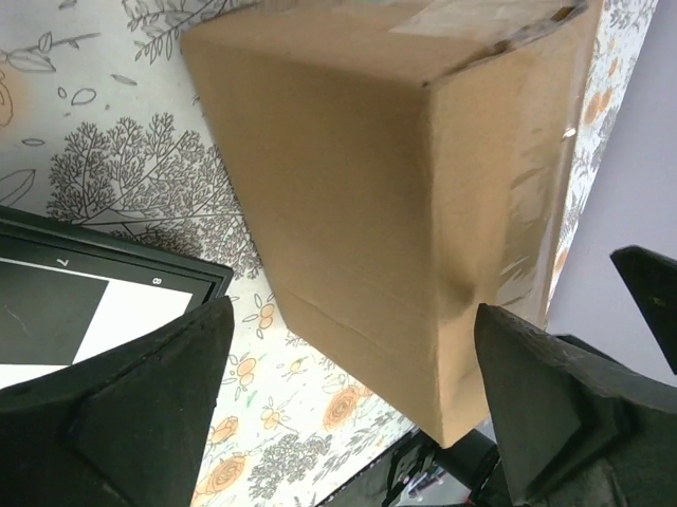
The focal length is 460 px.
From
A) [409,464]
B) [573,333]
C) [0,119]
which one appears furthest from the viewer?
[573,333]

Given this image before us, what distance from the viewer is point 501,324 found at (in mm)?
122

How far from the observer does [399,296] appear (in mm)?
154

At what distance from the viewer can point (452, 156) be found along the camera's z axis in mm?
112

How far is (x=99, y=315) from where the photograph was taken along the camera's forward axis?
0.17 m

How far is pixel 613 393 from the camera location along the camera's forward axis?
0.242ft

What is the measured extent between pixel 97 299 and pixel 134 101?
2.91 inches

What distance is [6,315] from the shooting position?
0.15m

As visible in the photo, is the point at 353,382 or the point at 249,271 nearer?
the point at 249,271

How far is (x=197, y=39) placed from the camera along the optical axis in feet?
0.54

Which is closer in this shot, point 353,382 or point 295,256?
point 295,256

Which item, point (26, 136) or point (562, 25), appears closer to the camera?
point (562, 25)

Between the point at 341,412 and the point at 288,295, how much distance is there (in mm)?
173

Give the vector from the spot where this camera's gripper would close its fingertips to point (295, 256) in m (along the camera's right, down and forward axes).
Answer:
(-0.025, -0.019, 0.055)

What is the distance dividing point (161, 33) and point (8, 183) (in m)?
0.07

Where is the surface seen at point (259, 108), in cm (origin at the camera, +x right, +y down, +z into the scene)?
(-2.6, -4.9, 15.5)

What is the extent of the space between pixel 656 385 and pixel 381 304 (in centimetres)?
9.7

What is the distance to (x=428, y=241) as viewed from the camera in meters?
0.13

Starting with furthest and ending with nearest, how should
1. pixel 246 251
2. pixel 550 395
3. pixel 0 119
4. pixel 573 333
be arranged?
pixel 573 333 > pixel 246 251 > pixel 0 119 > pixel 550 395

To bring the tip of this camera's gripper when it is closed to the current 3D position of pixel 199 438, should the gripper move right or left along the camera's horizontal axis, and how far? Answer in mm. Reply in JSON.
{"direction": "left", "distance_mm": 42}

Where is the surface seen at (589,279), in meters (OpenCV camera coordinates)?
(0.395, 0.041, 0.691)

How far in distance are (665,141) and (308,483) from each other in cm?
61.1

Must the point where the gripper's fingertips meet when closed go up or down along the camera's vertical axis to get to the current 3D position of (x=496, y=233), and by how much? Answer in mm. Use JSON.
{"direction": "up", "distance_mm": 26}

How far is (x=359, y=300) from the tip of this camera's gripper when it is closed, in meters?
0.03

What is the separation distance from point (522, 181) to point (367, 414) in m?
0.32

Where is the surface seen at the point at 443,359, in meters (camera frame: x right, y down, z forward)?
(0.038, 0.038, 0.161)

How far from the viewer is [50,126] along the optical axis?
15.6 cm
